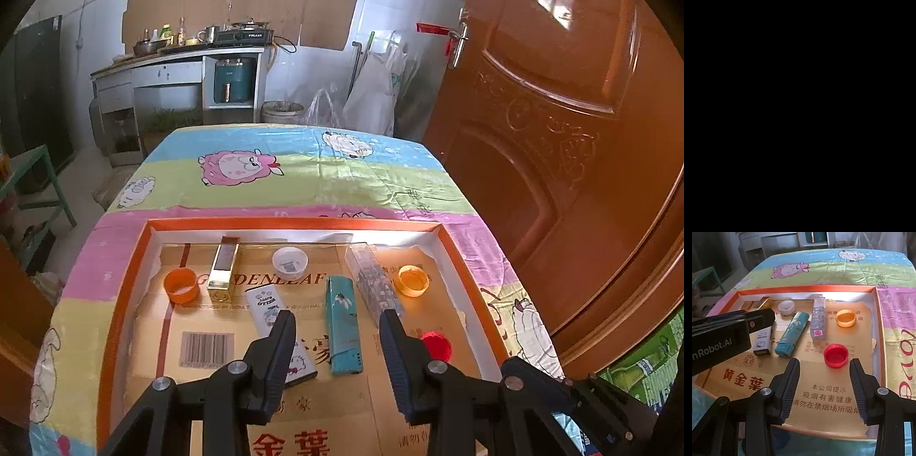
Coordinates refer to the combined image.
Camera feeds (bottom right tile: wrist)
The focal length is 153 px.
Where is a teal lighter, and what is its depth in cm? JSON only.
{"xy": [792, 334], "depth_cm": 21.2}
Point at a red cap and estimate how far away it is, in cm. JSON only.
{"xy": [836, 356], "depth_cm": 18.8}
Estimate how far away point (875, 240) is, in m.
1.276
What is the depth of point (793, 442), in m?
0.121
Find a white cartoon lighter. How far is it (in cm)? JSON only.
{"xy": [762, 342], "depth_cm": 20.4}
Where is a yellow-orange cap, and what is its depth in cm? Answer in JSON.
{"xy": [846, 318], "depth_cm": 23.2}
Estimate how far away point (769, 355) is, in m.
0.203
